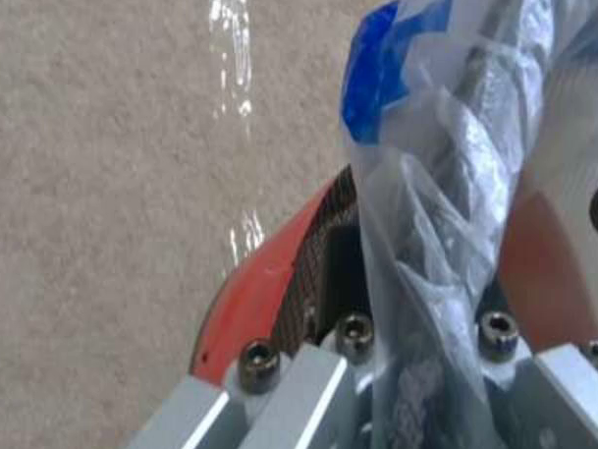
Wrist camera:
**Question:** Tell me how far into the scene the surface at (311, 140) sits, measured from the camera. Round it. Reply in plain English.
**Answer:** The surface at (311, 140) sits about 0.50 metres away.

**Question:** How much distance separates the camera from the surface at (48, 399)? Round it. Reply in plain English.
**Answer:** Depth: 0.37 metres.

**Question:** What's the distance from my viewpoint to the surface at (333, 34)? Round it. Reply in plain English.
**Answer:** The surface at (333, 34) sits about 0.54 metres away.

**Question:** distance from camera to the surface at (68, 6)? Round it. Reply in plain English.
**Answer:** The surface at (68, 6) sits about 0.44 metres away.

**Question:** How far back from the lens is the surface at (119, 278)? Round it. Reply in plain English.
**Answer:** Around 0.40 metres.

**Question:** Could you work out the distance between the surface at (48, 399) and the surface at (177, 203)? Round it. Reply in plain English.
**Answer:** roughly 0.15 metres

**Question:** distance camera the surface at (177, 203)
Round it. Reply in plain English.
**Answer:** Around 0.43 metres.

